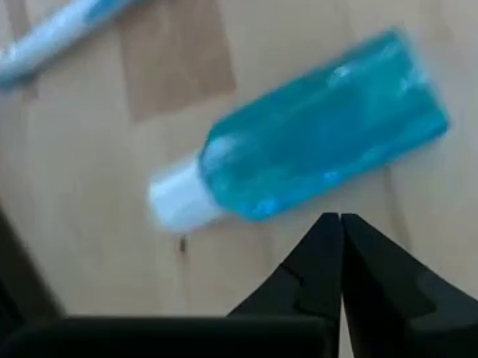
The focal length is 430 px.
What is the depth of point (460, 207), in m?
0.125
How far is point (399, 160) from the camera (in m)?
0.132
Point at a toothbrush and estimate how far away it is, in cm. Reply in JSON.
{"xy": [99, 4], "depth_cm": 16.4}
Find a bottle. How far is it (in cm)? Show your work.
Pixel: (356, 112)
Edges: (153, 216), (427, 76)
Apparent size = √((427 - 153)² + (216 - 76)²) = 308 px
Actual size ≈ 9.1 cm
Distance from the camera = focal length · actual size / apparent size = 430 · 9.1 / 308 = 12.7 cm
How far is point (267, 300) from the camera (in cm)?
6.3
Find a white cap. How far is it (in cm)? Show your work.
Pixel: (184, 207)
Edges: (167, 171), (196, 229)
Apparent size = √((196 - 167)² + (229 - 171)²) = 65 px
Actual size ≈ 2.0 cm
Distance from the camera = focal length · actual size / apparent size = 430 · 2.0 / 65 = 13.2 cm
